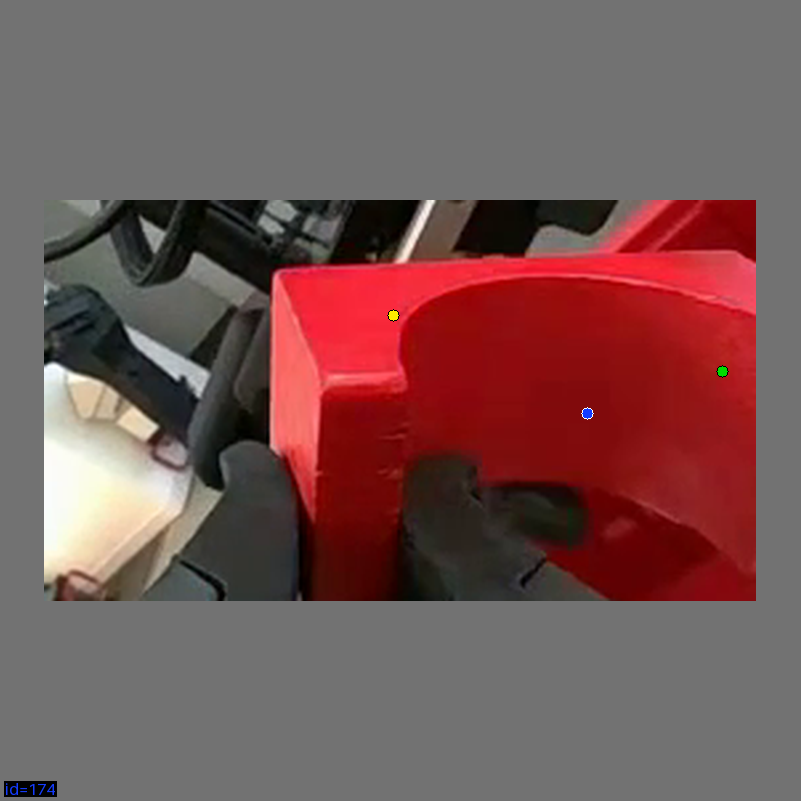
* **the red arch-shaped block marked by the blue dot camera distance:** 0.124 metres.
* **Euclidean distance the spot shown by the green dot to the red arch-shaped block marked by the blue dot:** 0.018 metres.
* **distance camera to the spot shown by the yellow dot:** 0.100 metres.
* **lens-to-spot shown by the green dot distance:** 0.114 metres.
